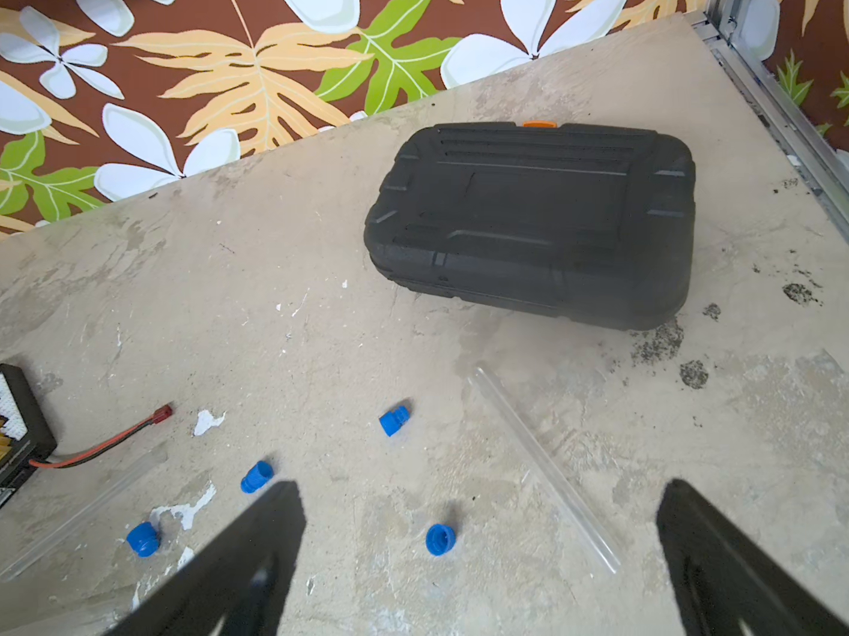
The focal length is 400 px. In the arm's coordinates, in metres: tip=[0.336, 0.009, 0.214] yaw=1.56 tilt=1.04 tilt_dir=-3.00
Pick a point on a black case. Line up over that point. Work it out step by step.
Black case: at (532, 227)
Going straight down, the gripper lands at: (555, 532)
Error right in the image ≈ 0.006 m (measured in the arm's xy plane; from this camera angle, the point appears left of the landing spot)
Error up in the image ≈ 0.173 m
Image right, in the arm's axes = (cos(yaw), sin(yaw)) = (cos(1.56), sin(1.56)) = (0.011, 1.000)
Image up, in the arm's axes = (-sin(yaw), cos(yaw)) = (-1.000, 0.011)
Move = error right × image right + error up × image up = 0.006 × (0.011, 1.000) + 0.173 × (-1.000, 0.011) = (-0.173, 0.008) m
Goal = tip + move = (0.336, 0.009) + (-0.173, 0.008) = (0.163, 0.017) m
Distance to move = √((-0.173)² + 0.008²) = 0.173 m
Lined up already (within 0.02 m)? 0.173 ≥ 0.02, so no
